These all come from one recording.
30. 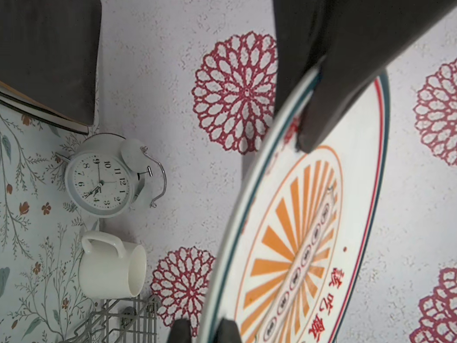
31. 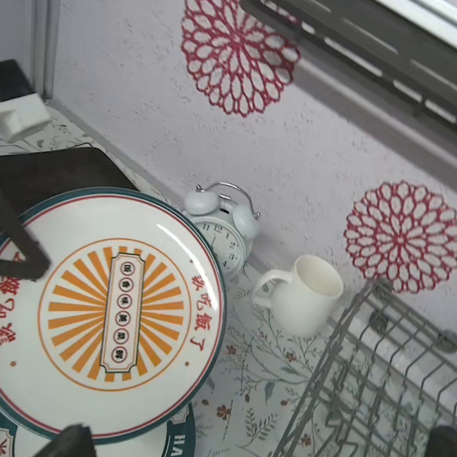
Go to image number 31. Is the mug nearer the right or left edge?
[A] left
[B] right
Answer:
[B]
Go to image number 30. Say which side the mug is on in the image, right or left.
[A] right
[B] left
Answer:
[B]
